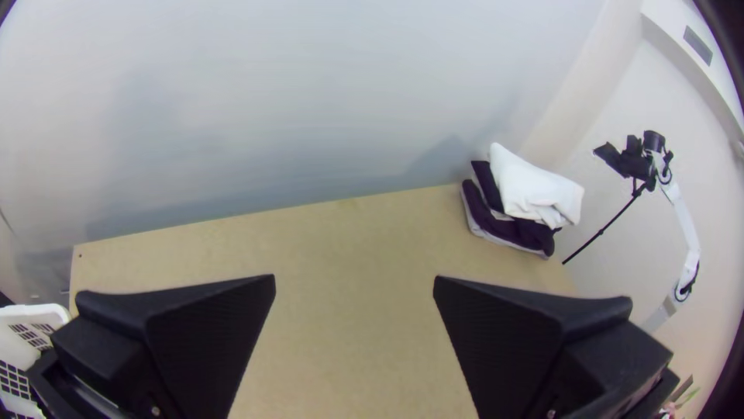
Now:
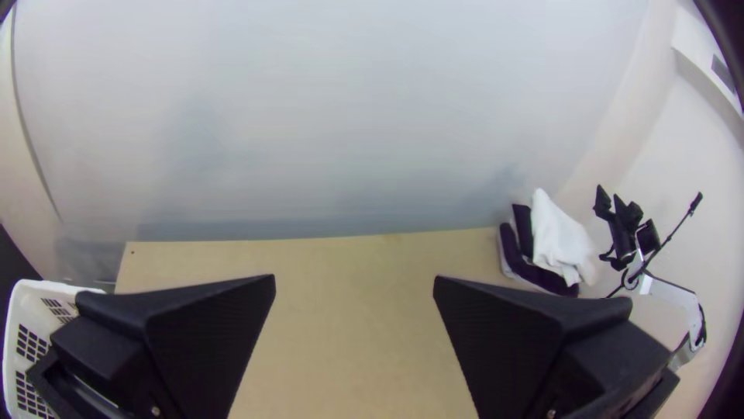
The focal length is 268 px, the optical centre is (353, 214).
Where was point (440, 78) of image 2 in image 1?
[391, 30]
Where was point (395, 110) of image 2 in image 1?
[342, 66]
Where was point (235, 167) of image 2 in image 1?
[174, 145]
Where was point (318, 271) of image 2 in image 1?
[271, 247]
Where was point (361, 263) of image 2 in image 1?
[317, 233]
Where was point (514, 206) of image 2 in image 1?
[473, 163]
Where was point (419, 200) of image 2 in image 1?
[374, 161]
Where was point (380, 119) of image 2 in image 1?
[325, 76]
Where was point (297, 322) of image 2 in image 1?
hidden
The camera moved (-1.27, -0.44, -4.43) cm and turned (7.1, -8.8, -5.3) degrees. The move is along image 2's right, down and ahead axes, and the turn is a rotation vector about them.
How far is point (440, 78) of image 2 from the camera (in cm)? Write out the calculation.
In image 1: (391, 30)
Lens distortion: too large to triangulate
Depth by eye ≈ 48.1 cm
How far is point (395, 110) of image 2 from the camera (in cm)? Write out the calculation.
In image 1: (342, 66)
Lens distortion: too large to triangulate
Depth by eye ≈ 51.9 cm
